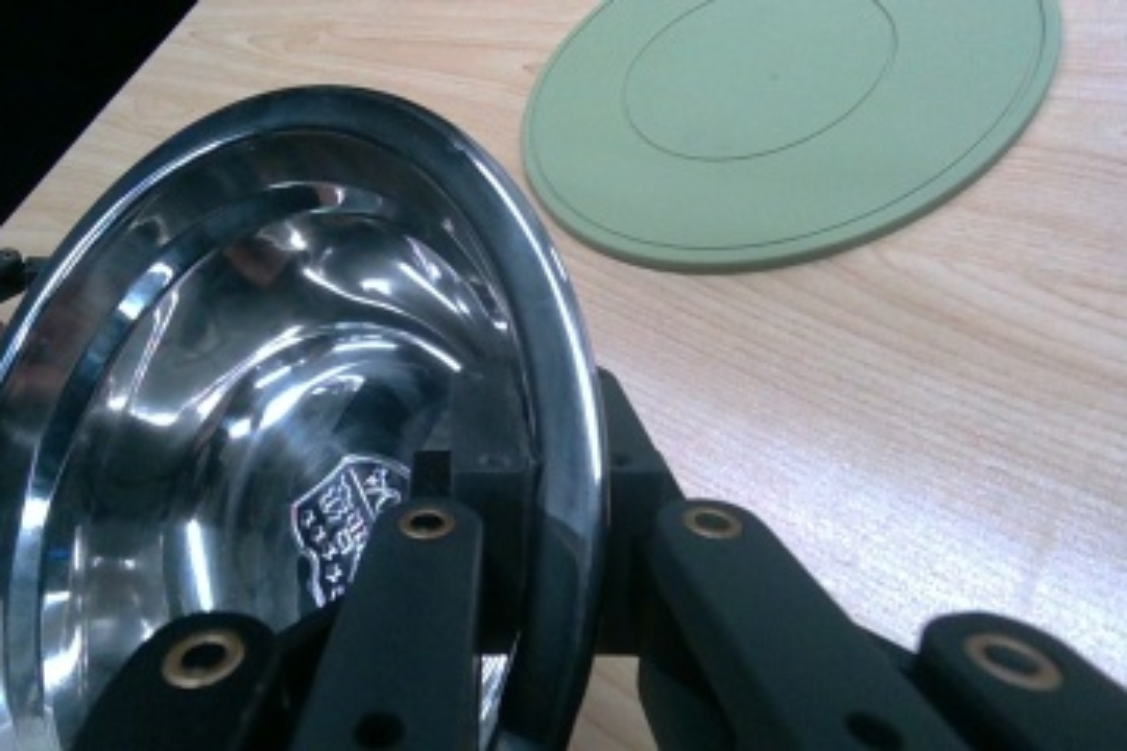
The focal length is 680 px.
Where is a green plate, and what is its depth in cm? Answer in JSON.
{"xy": [752, 129], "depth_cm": 21.4}
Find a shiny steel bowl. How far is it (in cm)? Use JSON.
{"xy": [311, 261], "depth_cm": 13.7}
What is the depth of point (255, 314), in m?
0.147
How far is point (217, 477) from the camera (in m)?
0.152
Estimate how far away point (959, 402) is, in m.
0.156
